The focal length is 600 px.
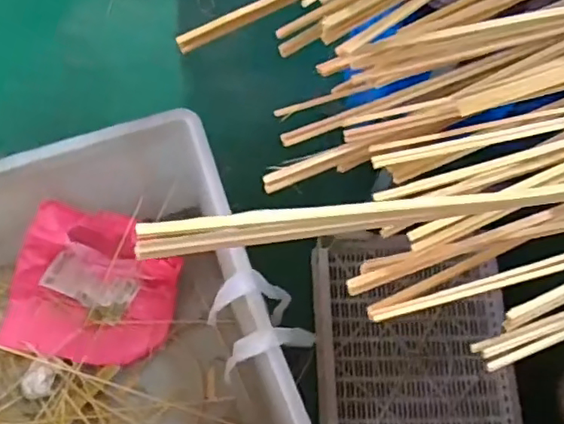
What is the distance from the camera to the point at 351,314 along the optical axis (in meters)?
0.843

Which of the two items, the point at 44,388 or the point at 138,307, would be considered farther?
the point at 138,307

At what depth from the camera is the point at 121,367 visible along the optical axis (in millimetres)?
837

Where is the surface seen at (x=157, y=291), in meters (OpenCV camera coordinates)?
(-0.186, 0.118, 0.894)

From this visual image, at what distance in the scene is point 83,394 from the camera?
0.828 metres

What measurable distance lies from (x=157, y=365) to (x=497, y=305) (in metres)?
0.494

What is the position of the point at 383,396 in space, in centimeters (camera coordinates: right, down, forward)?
(13.7, 24.8, 81.5)

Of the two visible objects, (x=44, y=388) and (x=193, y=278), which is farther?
(x=193, y=278)

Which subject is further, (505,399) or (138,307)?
(138,307)

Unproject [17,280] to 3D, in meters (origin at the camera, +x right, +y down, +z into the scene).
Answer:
(-0.376, 0.097, 0.850)

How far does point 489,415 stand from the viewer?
0.806m

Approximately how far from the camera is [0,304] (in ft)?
2.927

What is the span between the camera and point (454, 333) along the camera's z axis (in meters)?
0.837

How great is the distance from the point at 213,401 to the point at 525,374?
460mm

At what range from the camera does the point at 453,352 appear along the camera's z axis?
0.832 metres

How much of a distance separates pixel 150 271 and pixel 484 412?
1.615ft

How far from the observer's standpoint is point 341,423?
792 millimetres

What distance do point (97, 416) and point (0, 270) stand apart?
259 mm

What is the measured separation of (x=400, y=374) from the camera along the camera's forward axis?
0.826m

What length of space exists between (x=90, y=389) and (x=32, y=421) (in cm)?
8.9

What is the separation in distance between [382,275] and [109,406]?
2.333ft
